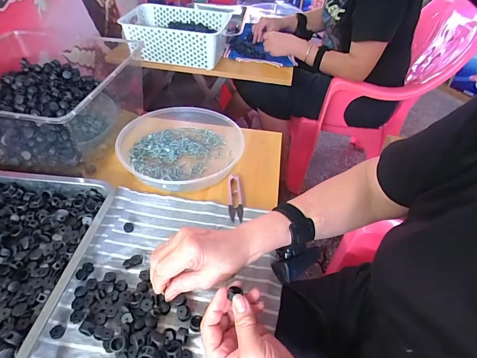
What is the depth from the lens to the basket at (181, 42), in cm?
103.0
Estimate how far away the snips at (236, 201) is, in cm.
53.9
